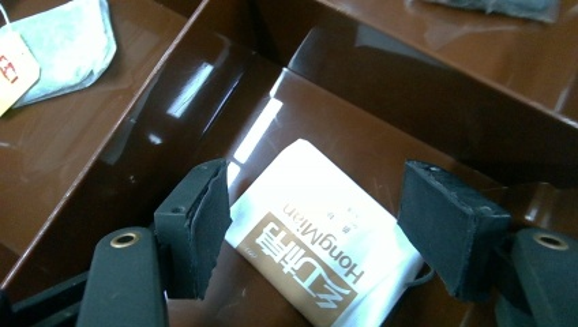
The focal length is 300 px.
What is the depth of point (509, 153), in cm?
9.5
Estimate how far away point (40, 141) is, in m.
0.125
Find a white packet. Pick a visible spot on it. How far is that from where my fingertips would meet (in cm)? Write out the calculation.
Where the fingertips would meet: at (314, 183), depth ≈ 11.4 cm
White packet: at (318, 236), depth ≈ 10.9 cm
Forward = object depth − fingertip depth = 10.9 − 11.4 = -0.5 cm
Right of the fingertips ≈ 0.1 cm
Down from the fingertips ≈ 1.9 cm
Distance = √(forward² + right² + down²) = √((-0.5)² + 0.1² + 1.9²) = 2.0 cm
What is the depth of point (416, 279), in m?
0.108
